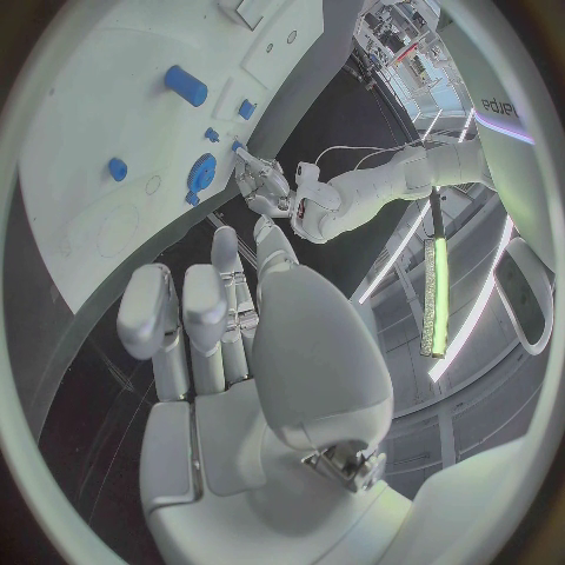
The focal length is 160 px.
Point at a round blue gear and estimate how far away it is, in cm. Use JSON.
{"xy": [203, 171], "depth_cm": 22.6}
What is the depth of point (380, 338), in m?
2.966
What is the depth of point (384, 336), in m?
2.979
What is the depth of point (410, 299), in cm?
205.2
